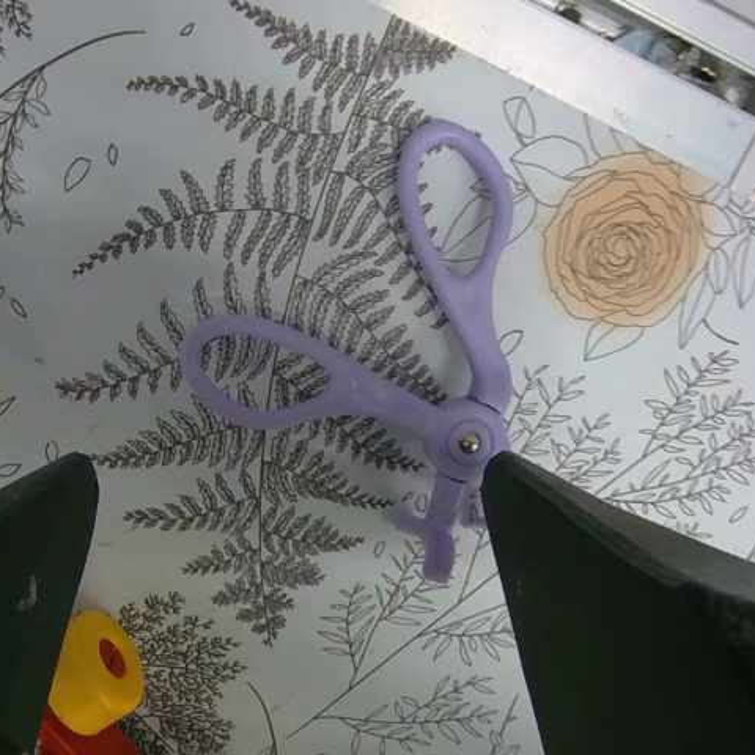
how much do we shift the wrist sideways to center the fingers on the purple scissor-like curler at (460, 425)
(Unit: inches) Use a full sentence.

Compared with the fingertips, the purple scissor-like curler at (460, 425) sits off to the side by 1.6 inches to the right.

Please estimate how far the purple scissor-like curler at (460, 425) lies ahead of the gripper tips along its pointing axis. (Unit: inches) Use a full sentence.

The remaining forward travel before the fingers are even with the purple scissor-like curler at (460, 425) is 0.6 inches.

